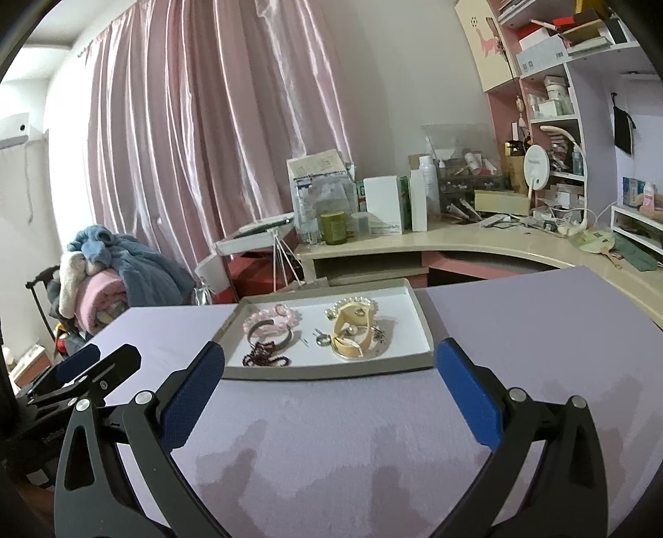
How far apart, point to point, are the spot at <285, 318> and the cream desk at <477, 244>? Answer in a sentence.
The cream desk at <477, 244> lies at a distance from the spot at <285, 318> of about 0.53 m.
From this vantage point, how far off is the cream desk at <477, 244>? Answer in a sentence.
The cream desk at <477, 244> has a depth from the camera of 0.61 m.
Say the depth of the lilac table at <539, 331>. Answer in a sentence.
In camera coordinates, the lilac table at <539, 331> has a depth of 0.25 m.
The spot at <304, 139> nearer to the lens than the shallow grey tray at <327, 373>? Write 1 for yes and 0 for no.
0
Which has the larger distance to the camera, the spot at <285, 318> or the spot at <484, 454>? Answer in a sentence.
Depth comparison of the spot at <285, 318> and the spot at <484, 454>: the farther is the spot at <285, 318>.
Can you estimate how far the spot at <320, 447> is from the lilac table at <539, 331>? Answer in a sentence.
The real-world distance between the lilac table at <539, 331> and the spot at <320, 447> is approximately 0.30 m.
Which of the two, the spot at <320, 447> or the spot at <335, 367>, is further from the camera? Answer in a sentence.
Of the pair the spot at <320, 447> and the spot at <335, 367>, the one farther out is the spot at <335, 367>.
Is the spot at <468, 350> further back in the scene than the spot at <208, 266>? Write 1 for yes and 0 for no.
0
